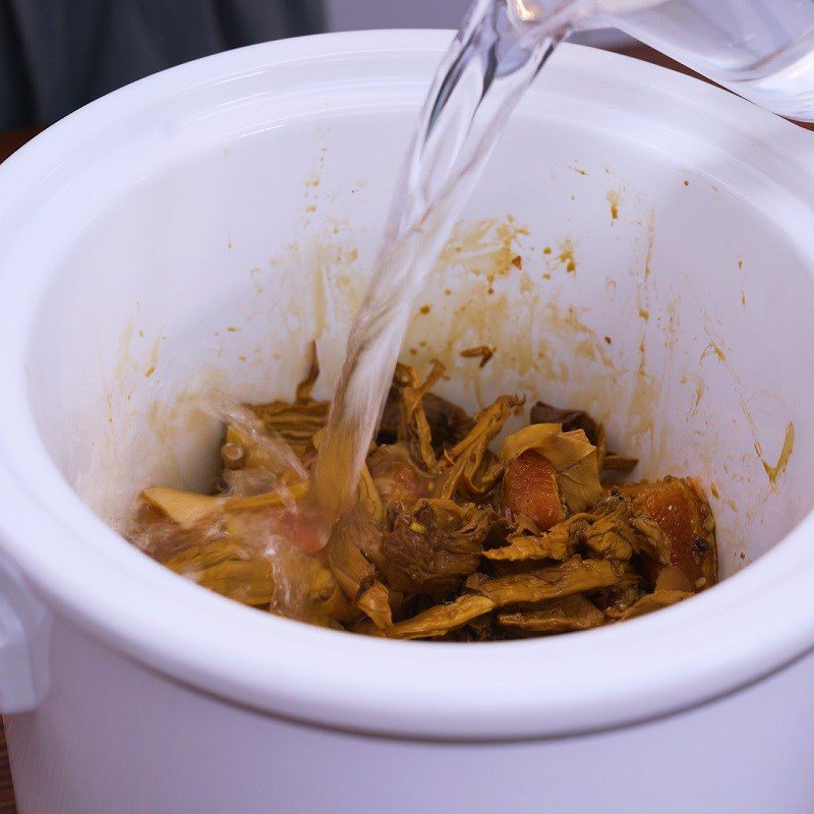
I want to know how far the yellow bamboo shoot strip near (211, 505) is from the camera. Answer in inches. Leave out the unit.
18.1
